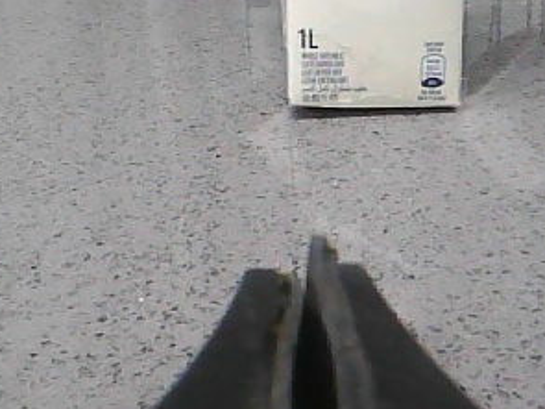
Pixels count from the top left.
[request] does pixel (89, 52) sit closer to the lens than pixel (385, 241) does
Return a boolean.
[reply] False
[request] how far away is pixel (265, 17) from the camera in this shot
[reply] Around 52.4 centimeters
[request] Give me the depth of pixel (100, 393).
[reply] Around 24.3 centimeters
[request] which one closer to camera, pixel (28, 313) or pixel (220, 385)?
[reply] Pixel (220, 385)
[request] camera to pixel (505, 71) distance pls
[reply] Around 42.6 centimeters
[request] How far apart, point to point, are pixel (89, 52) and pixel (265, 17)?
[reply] Around 10.5 centimeters
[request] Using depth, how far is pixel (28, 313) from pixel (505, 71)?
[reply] Around 25.5 centimeters
